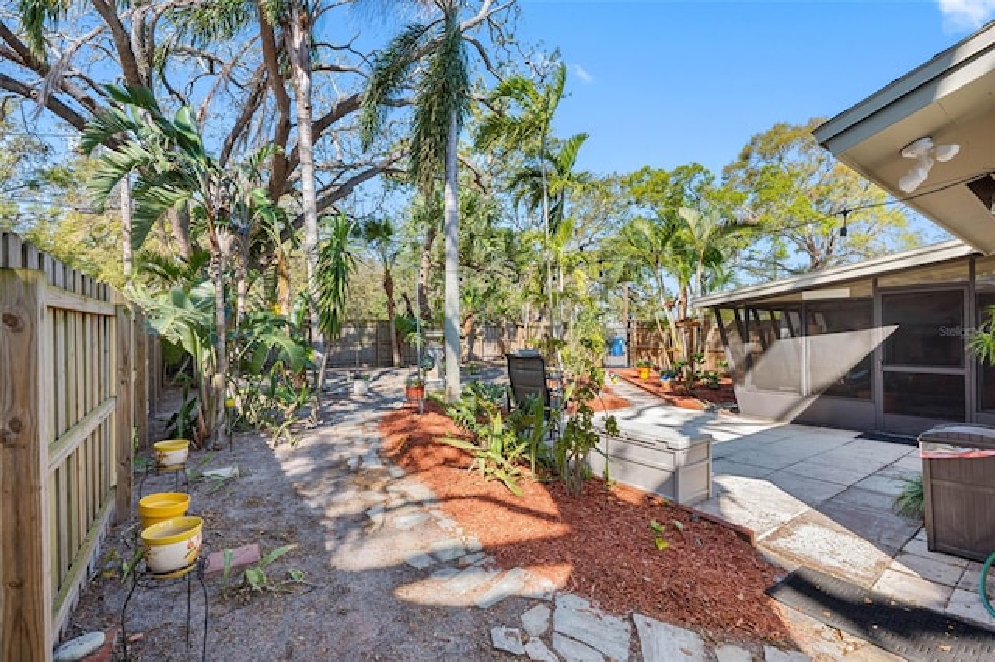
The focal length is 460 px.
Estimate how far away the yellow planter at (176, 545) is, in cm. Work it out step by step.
Edges: (141, 538), (203, 538)
Physical size ≈ 29.3 cm
Apparent size = 203 − 141 = 62 px
Depth = focal length × physical size / apparent size = 460 × 29.3 / 62 = 217.4 cm
